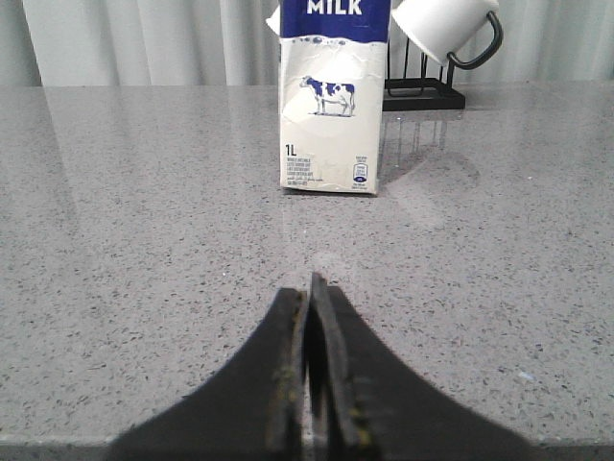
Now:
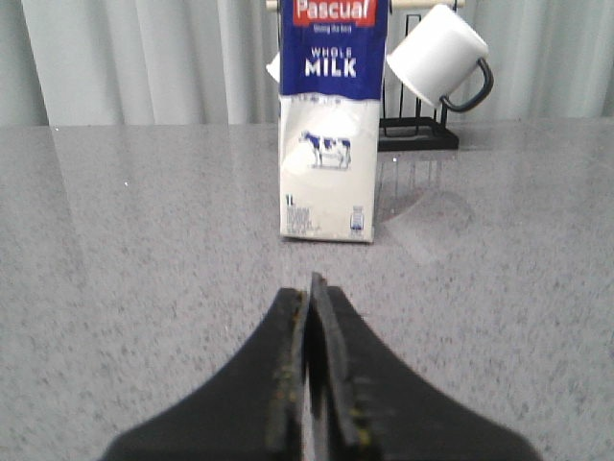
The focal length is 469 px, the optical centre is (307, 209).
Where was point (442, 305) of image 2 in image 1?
[450, 253]
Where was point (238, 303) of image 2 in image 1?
[236, 251]
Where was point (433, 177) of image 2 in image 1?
[438, 134]
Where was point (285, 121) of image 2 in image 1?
[285, 65]
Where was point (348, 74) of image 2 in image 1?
[353, 12]
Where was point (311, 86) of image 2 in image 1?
[313, 28]
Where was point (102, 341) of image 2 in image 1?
[93, 285]
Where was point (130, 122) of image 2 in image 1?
[126, 83]
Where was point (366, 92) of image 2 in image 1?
[372, 34]
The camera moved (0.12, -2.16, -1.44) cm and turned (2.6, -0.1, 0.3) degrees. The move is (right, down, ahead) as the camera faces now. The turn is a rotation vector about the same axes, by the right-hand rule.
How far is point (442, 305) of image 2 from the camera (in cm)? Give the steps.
In image 1: (450, 253)
Lens distortion: small
With the camera's turn undone = (450, 253) rotated by (-2.6, 0.1, -0.3) degrees = (452, 274)
Shift in y = 274 − 305 = -31 px
Pixels from centre = 274 − 209 = 65 px
Depth = (focal length × move down − pixels from centre × move ahead) ÷ shift = (469 × (-2.16) − 65 × (-1.44)) ÷ (-31) = (-1013.04 − (-93.6)) ÷ (-31) = -919.44 ÷ (-31) = 29.7 cm
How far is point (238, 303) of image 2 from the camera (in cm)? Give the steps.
In image 1: (236, 251)
Lens distortion: small
With the camera's turn undone = (236, 251) rotated by (-2.6, 0.1, -0.3) degrees = (237, 273)
Shift in y = 273 − 303 = -30 px
Pixels from centre = 273 − 209 = 64 px
Depth = (focal length × move down − pixels from centre × move ahead) ÷ shift = (469 × (-2.16) − 64 × (-1.44)) ÷ (-30) = (-1013.04 − (-92.16)) ÷ (-30) = -920.88 ÷ (-30) = 30.7 cm
